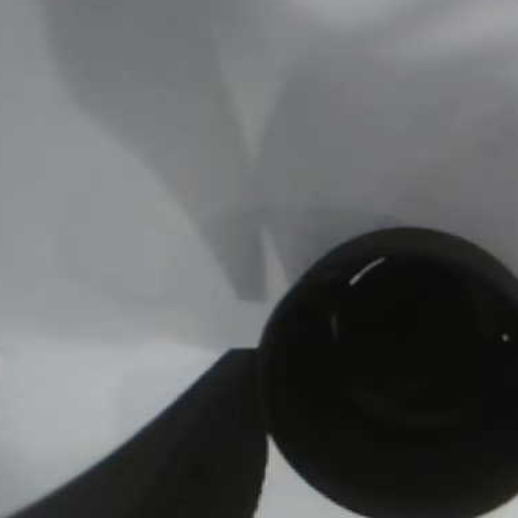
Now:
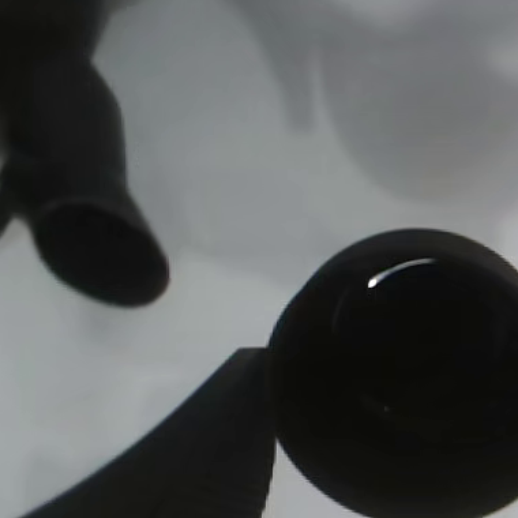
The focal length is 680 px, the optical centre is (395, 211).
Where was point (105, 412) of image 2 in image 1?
out of view
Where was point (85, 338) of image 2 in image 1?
out of view
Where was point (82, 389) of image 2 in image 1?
out of view
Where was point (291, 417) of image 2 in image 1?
moved
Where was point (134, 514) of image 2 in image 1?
on the gripper
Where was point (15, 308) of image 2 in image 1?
out of view
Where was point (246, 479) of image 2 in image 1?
on the gripper
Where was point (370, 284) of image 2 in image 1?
moved
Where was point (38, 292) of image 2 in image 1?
out of view
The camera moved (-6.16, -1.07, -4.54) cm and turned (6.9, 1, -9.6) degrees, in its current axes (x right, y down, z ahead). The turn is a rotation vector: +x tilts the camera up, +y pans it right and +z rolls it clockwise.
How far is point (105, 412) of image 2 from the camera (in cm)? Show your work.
Match in image 1: out of view, so can't triangulate
Depth by eye ≈ 20.1 cm
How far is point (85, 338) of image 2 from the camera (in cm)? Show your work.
Match in image 1: out of view, so can't triangulate
Depth by eye ≈ 19.8 cm
